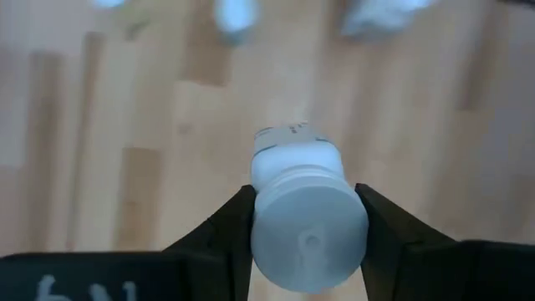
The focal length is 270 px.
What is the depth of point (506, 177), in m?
0.356
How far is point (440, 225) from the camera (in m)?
0.351
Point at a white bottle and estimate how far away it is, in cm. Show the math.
Pixel: (309, 234)
Endpoints: (255, 208), (364, 208)
Span in the image = 364 - 255 = 109 px
Real span ≈ 3.4 cm
Depth = focal length * real span / span in the image = 270 * 3.4 / 109 = 8.4 cm
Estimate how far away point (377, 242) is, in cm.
7.6
